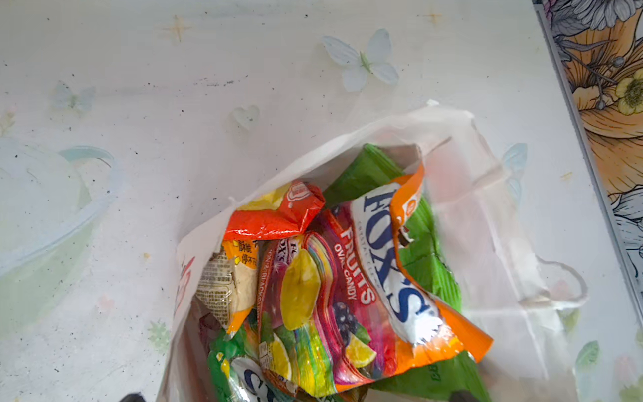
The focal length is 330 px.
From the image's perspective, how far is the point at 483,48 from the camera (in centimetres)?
55.9

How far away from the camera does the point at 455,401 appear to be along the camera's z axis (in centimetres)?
9.4

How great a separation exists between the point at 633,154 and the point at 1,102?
885 millimetres

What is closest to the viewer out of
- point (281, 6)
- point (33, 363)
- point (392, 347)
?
point (392, 347)

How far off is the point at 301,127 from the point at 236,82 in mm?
97

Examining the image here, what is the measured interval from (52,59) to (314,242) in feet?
1.29

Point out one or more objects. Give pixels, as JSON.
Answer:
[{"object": "small red-yellow packet", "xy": [278, 214]}]

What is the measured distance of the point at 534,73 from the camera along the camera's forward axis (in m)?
0.58

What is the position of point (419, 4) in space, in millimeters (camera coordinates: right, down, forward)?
(149, -279, 545)

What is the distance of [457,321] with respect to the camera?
0.518 feet

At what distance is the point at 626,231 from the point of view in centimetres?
60.3

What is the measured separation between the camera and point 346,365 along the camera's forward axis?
16.8 cm

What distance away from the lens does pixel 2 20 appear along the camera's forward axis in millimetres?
371

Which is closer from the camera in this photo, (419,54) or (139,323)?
(139,323)

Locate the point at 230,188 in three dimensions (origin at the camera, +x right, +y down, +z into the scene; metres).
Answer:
(-0.110, -0.013, 0.398)

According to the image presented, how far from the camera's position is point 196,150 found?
397 mm

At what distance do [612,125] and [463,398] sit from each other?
701 millimetres

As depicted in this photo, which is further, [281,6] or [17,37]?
[281,6]
